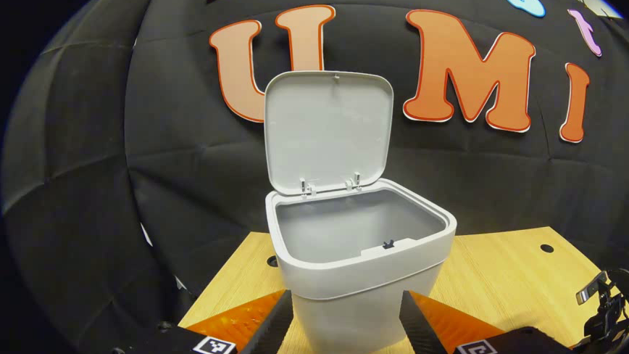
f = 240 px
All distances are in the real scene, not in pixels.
Measured point to point, the spot at [281, 94] and the spot at [506, 96] are 0.514m apart.
The picture puts the open bin at [356, 270] at a depth of 0.187m.
Looking through the camera, the spot at [245, 27] is about 0.439m away.
Between the spot at [361, 162] and the spot at [217, 76], the greater distance from the camera belongs to the spot at [217, 76].
Seen from the camera, the spot at [443, 272] lies at a depth of 0.489m.
The spot at [236, 100] is at a depth of 0.534m.
Seen from the camera, the spot at [281, 94] lies at a depth of 0.301m.
